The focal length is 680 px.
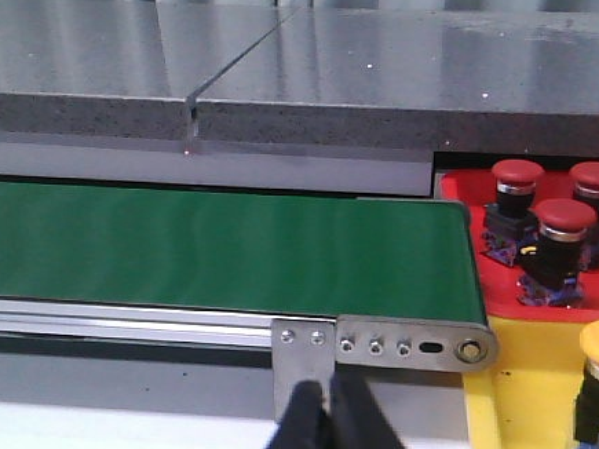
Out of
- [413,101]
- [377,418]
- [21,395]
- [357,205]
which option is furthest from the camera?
[413,101]

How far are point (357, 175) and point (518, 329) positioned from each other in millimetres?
276

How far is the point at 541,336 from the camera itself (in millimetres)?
403

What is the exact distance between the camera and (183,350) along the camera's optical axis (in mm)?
435

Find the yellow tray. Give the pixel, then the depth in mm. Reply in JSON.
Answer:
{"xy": [522, 427], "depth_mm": 363}

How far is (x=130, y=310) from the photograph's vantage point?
1.156 ft

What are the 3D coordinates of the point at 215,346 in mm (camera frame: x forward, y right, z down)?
(369, -46, 66)

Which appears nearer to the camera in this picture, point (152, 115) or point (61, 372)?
point (61, 372)

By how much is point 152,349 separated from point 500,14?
3.057 ft

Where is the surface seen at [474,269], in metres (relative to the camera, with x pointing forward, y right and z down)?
(0.388, 0.101, 0.026)

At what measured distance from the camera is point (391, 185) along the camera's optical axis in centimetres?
64.6

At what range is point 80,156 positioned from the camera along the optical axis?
0.68 m

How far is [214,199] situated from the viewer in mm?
478

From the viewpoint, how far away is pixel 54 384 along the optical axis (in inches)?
16.08

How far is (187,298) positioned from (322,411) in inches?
10.54

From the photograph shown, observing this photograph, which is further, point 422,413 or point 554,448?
point 422,413

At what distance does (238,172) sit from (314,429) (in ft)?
1.89

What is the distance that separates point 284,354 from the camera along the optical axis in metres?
0.35
